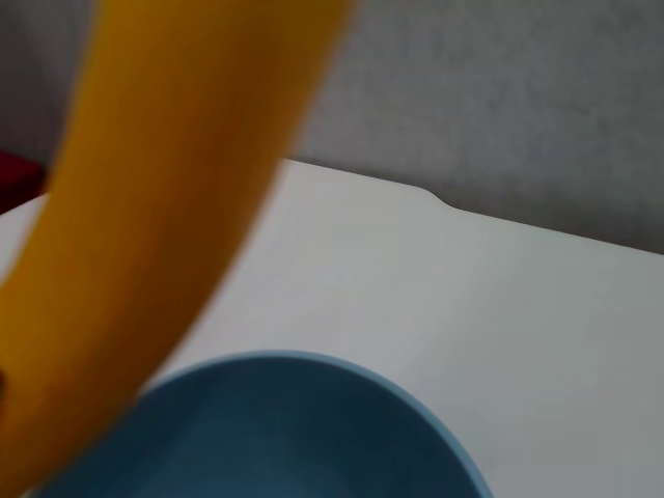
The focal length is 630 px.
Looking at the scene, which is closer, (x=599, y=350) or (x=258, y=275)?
(x=599, y=350)

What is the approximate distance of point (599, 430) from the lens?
36.6cm

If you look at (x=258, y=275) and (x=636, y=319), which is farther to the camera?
(x=258, y=275)

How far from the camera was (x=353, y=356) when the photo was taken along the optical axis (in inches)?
17.32

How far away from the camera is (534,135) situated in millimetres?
554

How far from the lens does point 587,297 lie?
46.7 centimetres

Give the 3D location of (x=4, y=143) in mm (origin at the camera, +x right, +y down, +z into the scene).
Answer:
(-657, -210, 1247)

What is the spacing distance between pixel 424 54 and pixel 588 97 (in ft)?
0.501

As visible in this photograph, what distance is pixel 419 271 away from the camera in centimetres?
51.8

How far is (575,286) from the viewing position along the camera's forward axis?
0.479 m

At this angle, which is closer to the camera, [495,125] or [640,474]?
[640,474]

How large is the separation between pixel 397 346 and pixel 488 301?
8.3cm

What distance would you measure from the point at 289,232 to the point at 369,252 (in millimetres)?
87

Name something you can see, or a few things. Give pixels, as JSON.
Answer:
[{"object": "bowl", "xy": [281, 436]}, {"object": "banana", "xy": [157, 208]}]

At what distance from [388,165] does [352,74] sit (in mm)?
102

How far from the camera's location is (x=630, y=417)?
1.216 ft

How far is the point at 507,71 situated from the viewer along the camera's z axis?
1.773ft

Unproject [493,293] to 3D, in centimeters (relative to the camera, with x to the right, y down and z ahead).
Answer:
(11.9, 3.3, 48.3)
